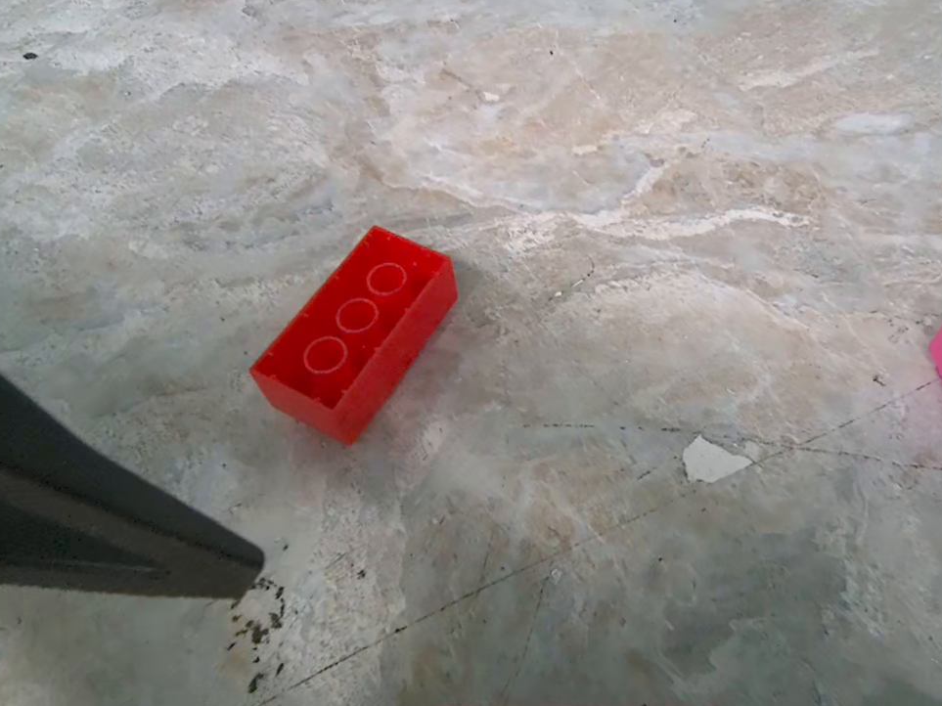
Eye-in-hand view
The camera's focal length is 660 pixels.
(1) If the camera rolled a full turn around its lens axis, which side of the image would the red lego brick at (328, 375) be on, right or left?
Solution: left
(2) Pulling the red lego brick at (328, 375) toward the side edge of the photo it's closest to: left or right?
Solution: left
